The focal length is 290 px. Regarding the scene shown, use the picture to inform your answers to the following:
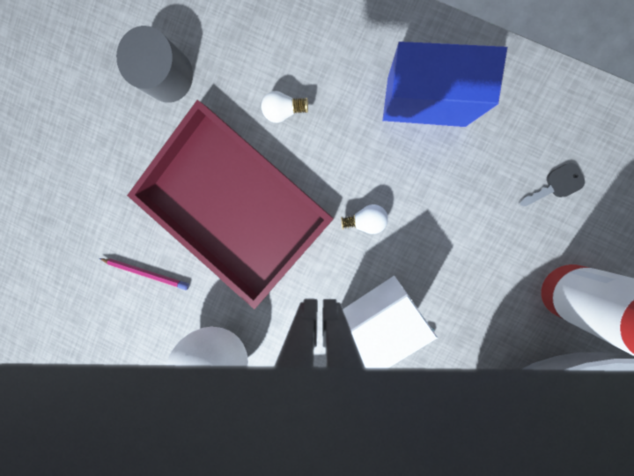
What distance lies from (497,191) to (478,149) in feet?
0.127

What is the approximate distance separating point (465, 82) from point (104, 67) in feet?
1.010

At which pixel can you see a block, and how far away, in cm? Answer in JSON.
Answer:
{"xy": [387, 325], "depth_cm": 20.5}

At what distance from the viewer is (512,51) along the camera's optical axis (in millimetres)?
233

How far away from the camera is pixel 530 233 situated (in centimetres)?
24.5

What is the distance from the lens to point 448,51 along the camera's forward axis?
0.616 feet

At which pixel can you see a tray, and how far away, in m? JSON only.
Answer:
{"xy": [228, 204], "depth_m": 0.267}

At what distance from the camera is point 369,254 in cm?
26.1

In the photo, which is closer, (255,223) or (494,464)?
(494,464)

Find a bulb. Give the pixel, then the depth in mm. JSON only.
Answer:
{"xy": [367, 219], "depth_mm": 235}

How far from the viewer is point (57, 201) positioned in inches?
11.32

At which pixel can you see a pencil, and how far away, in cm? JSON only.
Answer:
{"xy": [146, 273], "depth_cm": 27.8}

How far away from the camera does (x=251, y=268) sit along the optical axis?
0.270 meters

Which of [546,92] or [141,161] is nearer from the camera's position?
[546,92]

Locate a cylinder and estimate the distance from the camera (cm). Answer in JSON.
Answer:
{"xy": [154, 64], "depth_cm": 23.2}

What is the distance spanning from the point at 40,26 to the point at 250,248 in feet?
0.931

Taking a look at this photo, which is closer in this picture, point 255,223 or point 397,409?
point 397,409

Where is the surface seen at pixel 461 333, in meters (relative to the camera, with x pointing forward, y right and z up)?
(0.259, 0.128, -0.085)

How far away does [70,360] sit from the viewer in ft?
0.997

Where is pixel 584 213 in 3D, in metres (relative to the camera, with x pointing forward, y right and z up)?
(0.239, 0.219, 0.020)

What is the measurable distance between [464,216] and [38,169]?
40.4cm

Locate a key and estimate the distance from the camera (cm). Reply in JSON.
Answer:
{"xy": [558, 183], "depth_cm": 23.6}

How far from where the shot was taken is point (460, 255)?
0.253m
